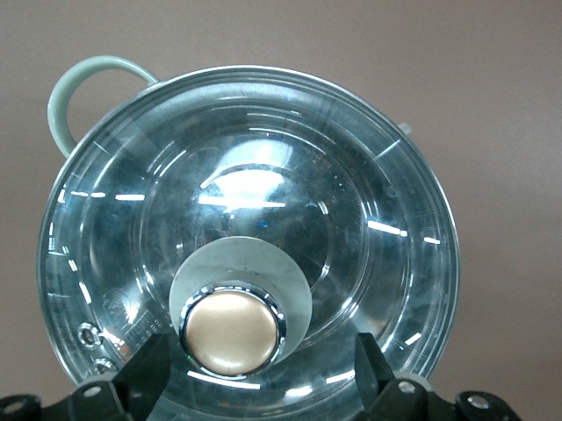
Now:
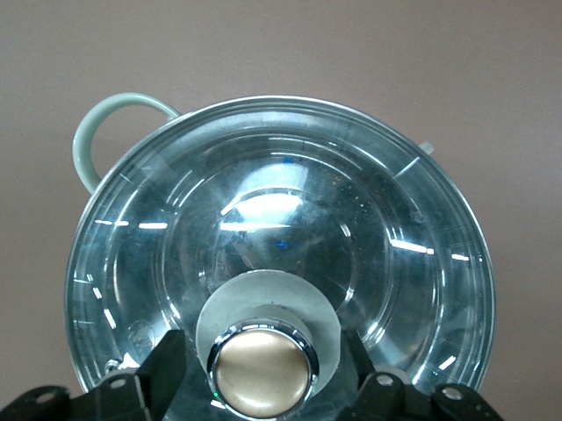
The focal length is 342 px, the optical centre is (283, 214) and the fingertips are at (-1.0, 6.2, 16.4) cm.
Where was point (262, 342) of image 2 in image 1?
[233, 304]
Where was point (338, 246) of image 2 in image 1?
[315, 222]
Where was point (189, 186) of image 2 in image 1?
[169, 157]
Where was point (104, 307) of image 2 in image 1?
[79, 279]
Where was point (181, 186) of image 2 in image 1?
[162, 156]
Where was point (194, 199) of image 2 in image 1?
[173, 171]
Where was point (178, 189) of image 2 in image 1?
[159, 159]
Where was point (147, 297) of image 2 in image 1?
[123, 264]
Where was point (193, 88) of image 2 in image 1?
[176, 59]
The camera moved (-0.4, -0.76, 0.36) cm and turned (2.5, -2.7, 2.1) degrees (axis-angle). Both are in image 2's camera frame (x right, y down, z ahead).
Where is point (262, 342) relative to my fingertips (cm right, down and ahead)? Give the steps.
Same point in image 1: (233, 304)
Lens distortion: small
Corrected for the turn = (233, 304) rotated by (-2.5, 2.7, -2.1) degrees = (252, 321)
Disparity in y = 321 - 342 = -21 px
Pixels from centre = 321 - 214 = 107 px
Depth = (focal length * move down - pixels from centre * move ahead) / disparity = (342 * (-0.76) - 107 * 0.36) / (-21) = (-259.92 - 38.52) / (-21) = -298.44 / (-21) = 14.2 cm
Right of the camera = (x - centre x) * depth / focal length = (262 - 283) * 14.2 / 342 = -0.9 cm
Down from the camera = (y - centre y) * depth / focal length = (342 - 214) * 14.2 / 342 = 5.3 cm
Offset = (right, down, depth) - fingertips = (-0.9, 5.3, 14.2) - (-1.0, 6.2, 16.4) = (0.1, -0.9, -2.2) cm
Between the fingers? maybe
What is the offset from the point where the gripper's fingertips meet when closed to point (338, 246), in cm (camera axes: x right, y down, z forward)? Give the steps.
Same point in image 1: (315, 222)
Lens distortion: small
Corrected for the turn = (315, 222) rotated by (-2.5, 2.7, -2.1) degrees = (332, 236)
Disparity in y = 236 - 246 = -10 px
Pixels from centre = 236 - 214 = 22 px
Depth = (focal length * move down - pixels from centre * move ahead) / disparity = (342 * (-0.76) - 22 * 0.36) / (-10) = (-259.92 - 7.92) / (-10) = -267.84 / (-10) = 26.8 cm
Right of the camera = (x - centre x) * depth / focal length = (338 - 283) * 26.8 / 342 = 4.3 cm
Down from the camera = (y - centre y) * depth / focal length = (246 - 214) * 26.8 / 342 = 2.5 cm
Offset = (right, down, depth) - fingertips = (4.3, 2.5, 26.8) - (-1.0, 6.2, 16.4) = (5.3, -3.7, 10.4) cm
Between the fingers? no
